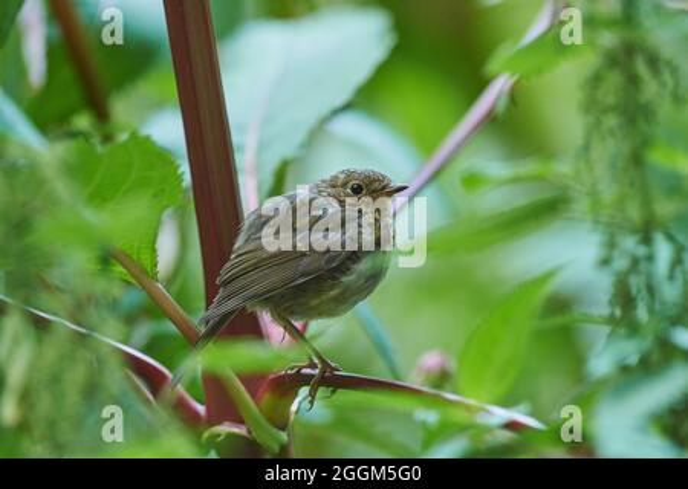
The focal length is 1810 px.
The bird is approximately 61 millimetres in width.
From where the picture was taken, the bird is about 827 millimetres away.
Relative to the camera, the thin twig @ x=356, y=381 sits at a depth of 806 millimetres.
